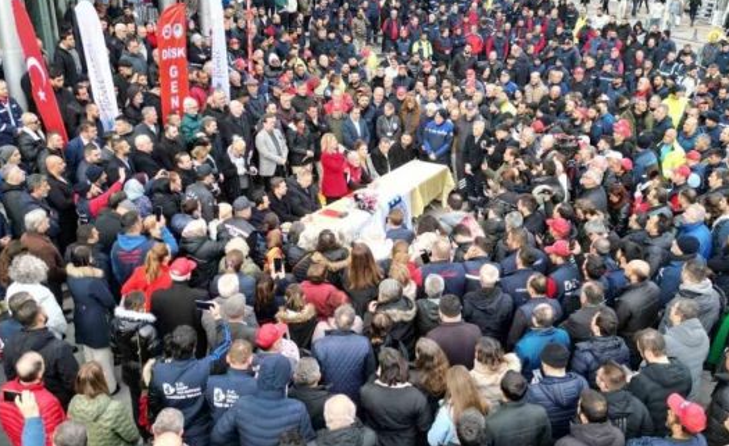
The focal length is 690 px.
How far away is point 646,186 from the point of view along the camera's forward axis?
8684mm

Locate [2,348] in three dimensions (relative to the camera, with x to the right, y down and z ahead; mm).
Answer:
(-2655, 915, 5099)

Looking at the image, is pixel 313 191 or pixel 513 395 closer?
pixel 513 395

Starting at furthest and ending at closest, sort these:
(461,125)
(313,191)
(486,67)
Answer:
(486,67)
(461,125)
(313,191)

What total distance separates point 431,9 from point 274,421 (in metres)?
22.9

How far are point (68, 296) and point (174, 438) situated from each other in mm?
5187

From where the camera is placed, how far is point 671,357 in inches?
196

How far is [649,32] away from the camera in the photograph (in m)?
17.7

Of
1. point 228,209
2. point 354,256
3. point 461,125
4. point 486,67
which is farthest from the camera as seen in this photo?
point 486,67

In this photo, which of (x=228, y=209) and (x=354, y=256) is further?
(x=228, y=209)

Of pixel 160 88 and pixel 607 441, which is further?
pixel 160 88

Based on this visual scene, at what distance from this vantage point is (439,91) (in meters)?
13.8

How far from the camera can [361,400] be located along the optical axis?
4.62 metres

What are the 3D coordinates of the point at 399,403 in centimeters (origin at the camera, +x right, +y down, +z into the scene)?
(23, 117, 447)

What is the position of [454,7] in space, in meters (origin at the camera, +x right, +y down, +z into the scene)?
(2.85, -6.80, 21.56)

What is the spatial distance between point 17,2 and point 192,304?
6262mm

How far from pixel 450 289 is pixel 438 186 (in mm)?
5051

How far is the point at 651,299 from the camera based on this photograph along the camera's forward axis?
19.2 ft

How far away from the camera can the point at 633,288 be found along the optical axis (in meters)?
5.87

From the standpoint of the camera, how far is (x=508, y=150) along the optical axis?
9.38m

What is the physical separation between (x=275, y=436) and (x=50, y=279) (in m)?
3.34

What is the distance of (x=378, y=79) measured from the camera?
13427 mm

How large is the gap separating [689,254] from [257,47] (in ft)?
39.3
